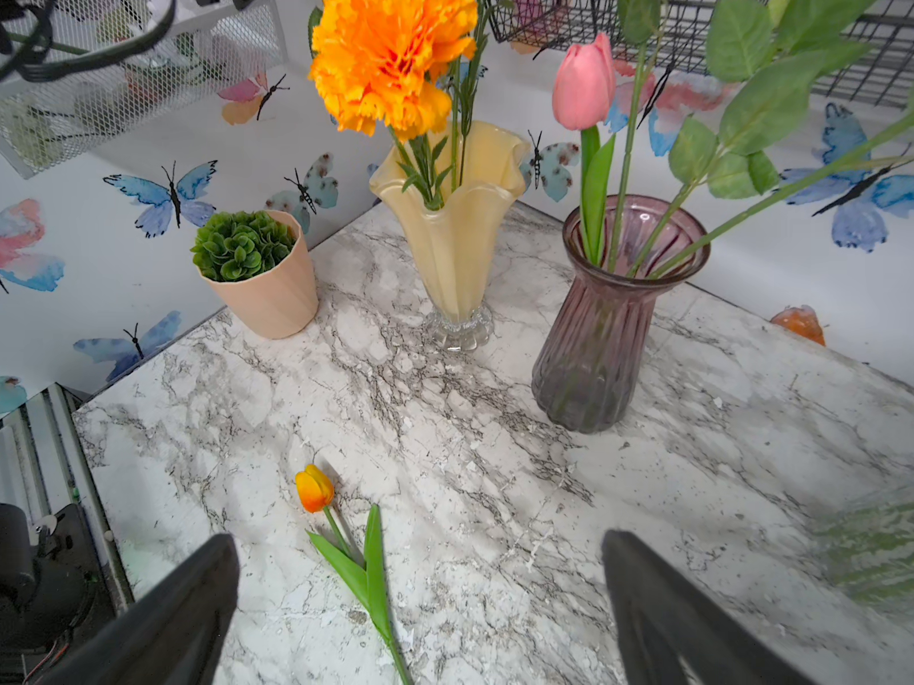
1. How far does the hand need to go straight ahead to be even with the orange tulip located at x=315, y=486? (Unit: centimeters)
Roughly 22.1cm ahead of the tips.
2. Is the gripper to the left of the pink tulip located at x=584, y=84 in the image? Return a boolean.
true
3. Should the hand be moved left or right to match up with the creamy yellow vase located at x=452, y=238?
It's right for the creamy yellow vase located at x=452, y=238.
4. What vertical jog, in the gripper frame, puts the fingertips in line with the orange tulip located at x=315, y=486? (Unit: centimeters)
For the arm to point straight at the orange tulip located at x=315, y=486, its up/down shift in the gripper's own frame is 20.8cm down.
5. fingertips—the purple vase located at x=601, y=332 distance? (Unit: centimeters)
Looks like 27.5cm.
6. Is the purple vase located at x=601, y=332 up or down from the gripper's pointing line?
To aim directly at the purple vase located at x=601, y=332, the end effector must shift, in its own frame, down.
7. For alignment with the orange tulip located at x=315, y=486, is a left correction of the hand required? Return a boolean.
true
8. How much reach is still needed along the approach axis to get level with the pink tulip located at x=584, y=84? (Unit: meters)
Approx. 0.192m.
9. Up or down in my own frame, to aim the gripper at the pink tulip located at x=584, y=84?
In the gripper's own frame, the vertical direction toward the pink tulip located at x=584, y=84 is up.
